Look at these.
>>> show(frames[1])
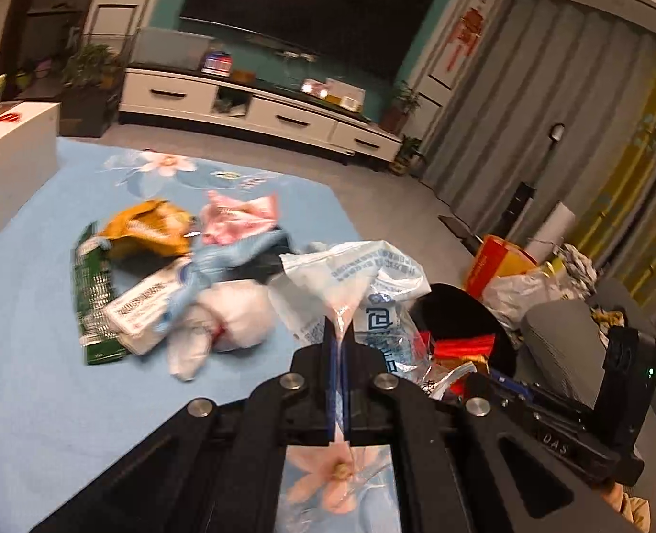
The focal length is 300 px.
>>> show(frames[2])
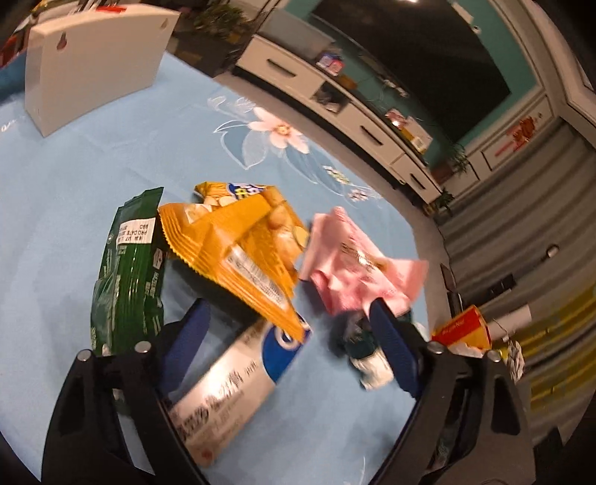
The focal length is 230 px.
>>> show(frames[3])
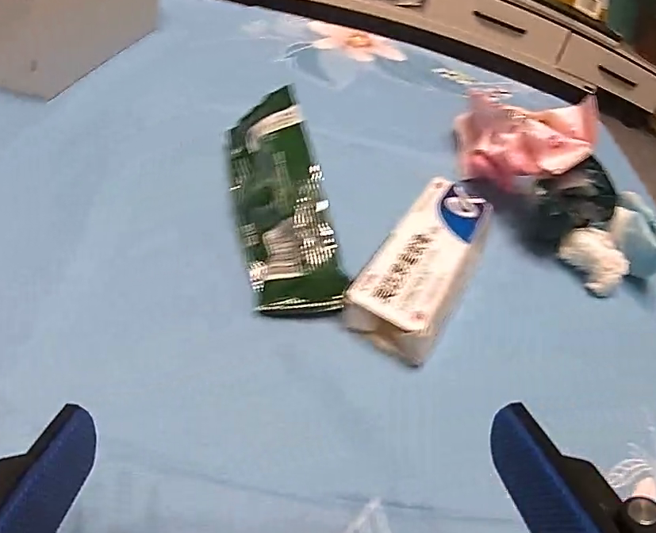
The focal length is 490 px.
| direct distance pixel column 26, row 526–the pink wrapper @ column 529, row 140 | 0.33 meters |
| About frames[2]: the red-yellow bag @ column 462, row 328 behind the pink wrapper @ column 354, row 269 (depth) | 0.77 meters |
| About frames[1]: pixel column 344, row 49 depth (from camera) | 1.70 meters |
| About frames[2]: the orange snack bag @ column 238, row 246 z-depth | 0.11 meters |
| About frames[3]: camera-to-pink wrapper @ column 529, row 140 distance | 0.31 meters |
